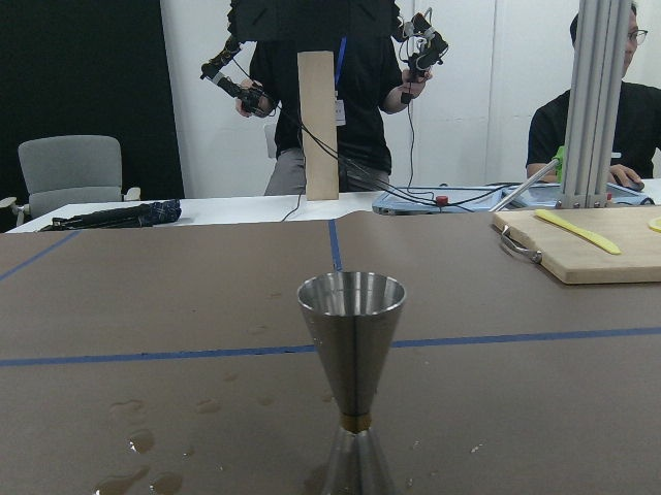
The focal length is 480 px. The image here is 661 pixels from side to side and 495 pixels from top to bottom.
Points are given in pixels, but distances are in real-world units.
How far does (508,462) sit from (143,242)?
0.596m

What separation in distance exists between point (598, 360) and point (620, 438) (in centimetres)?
9.0

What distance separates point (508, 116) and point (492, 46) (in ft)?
1.206

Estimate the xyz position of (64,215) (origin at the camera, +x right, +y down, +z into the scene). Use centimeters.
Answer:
(-73.6, -9.8, 132.5)

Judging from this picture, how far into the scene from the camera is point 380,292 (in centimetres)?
22.3

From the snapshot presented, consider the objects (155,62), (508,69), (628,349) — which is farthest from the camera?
(508,69)

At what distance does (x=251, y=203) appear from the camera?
55.35 inches

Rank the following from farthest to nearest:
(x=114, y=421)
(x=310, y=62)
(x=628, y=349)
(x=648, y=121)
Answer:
(x=648, y=121), (x=310, y=62), (x=628, y=349), (x=114, y=421)

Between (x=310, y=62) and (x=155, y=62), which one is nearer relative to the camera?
(x=310, y=62)

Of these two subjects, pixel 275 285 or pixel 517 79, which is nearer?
pixel 275 285

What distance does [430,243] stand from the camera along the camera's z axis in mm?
644

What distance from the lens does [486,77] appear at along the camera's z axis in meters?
2.533

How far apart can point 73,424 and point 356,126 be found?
59.69 inches

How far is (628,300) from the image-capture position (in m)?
0.452

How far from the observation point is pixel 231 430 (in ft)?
0.986

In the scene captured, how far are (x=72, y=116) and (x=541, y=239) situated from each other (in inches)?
93.54

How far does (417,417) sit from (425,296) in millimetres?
190

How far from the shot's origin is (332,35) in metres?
1.239

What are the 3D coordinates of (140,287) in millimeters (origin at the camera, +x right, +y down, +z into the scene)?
(-213, 42, 538)

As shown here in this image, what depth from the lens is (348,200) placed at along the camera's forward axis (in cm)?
138.9

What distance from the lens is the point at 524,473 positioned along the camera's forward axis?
0.842ft

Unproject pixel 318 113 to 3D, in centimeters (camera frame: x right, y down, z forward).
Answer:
(-3.4, -37.0, 130.0)

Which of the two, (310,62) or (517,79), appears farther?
(517,79)
